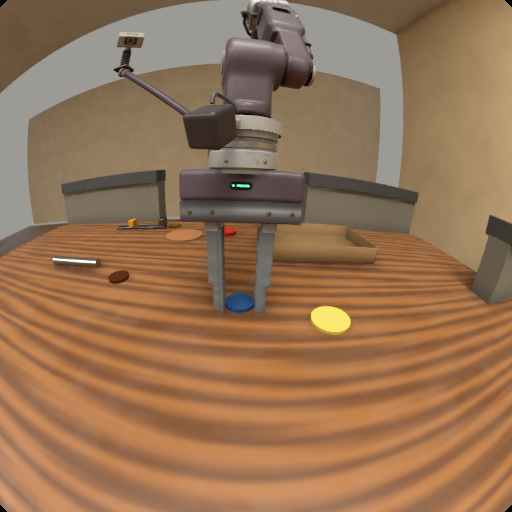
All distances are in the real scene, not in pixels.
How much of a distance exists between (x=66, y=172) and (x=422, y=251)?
5.886 metres

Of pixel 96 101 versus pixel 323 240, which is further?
pixel 96 101

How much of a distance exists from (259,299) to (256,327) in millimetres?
32

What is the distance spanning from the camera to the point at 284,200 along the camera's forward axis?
182mm

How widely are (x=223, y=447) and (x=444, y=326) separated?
0.298m

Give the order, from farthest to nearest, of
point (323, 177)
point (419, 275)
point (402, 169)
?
point (402, 169)
point (323, 177)
point (419, 275)

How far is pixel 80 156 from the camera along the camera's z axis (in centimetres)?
321.4

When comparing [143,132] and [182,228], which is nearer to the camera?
[182,228]

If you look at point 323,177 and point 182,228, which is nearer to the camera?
point 182,228

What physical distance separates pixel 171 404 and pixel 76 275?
0.304 m

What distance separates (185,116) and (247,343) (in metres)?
0.194

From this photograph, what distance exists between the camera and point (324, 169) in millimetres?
3627

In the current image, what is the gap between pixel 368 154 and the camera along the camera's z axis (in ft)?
11.464

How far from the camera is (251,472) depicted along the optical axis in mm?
85

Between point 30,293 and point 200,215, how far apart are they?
1.108 ft

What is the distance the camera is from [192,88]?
294.0 centimetres

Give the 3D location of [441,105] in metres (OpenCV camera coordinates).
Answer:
(1.642, -1.332, 1.050)

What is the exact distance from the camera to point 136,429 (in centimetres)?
10.0

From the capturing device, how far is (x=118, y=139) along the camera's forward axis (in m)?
3.195

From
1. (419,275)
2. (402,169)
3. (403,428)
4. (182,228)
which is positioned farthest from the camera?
(402,169)

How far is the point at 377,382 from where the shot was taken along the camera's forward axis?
0.147 meters

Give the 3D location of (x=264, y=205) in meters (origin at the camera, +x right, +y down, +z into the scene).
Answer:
(0.007, -0.044, 0.184)

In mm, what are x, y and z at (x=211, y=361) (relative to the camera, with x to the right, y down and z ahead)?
(-40, 94, 173)
